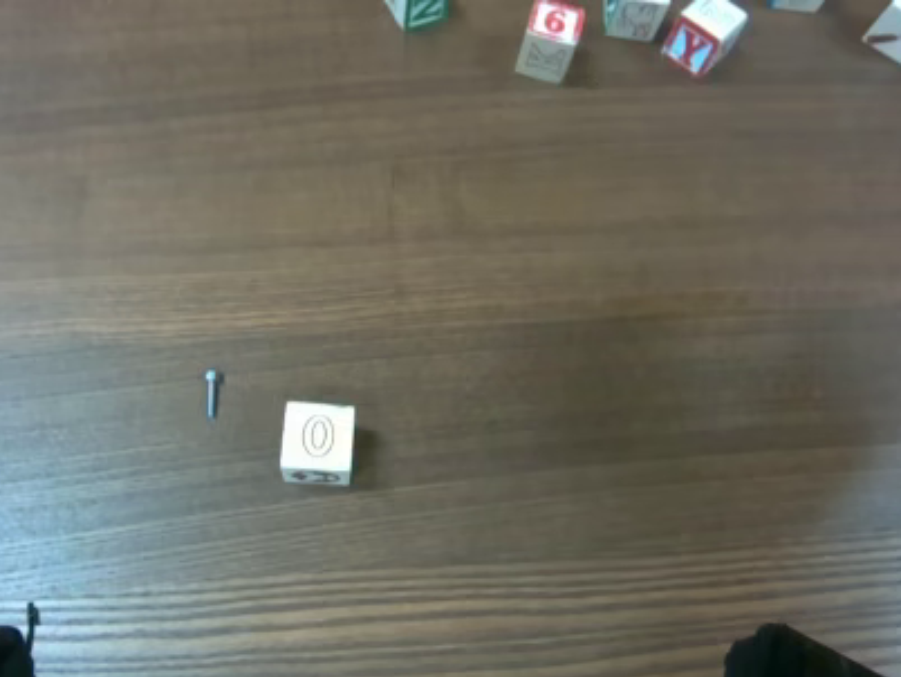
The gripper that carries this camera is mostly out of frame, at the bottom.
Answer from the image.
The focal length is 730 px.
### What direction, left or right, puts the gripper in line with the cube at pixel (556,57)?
right

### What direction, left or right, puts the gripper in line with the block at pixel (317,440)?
left

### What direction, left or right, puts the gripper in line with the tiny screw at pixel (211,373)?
left

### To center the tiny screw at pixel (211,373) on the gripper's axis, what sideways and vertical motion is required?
8.8 cm to the left / 6.7 cm down

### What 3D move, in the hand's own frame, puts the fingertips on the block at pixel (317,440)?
3.4 cm to the left / 8.0 cm down / 20.6 cm forward

